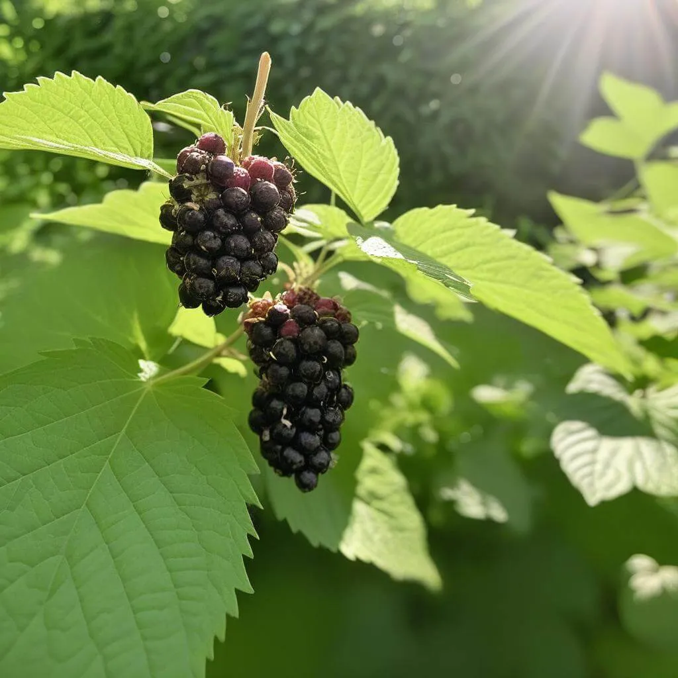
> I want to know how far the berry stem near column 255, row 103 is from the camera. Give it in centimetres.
15
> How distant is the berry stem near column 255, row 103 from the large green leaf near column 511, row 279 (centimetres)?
6
